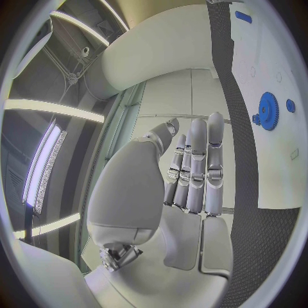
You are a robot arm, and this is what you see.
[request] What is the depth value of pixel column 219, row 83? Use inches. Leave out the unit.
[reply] 40
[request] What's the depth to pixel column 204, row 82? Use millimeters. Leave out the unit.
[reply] 1124
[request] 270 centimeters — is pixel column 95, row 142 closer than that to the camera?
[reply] yes
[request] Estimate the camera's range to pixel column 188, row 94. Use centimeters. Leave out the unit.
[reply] 117
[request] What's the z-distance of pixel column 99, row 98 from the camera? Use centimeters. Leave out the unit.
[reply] 165
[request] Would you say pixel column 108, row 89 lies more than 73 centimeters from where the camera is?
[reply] yes
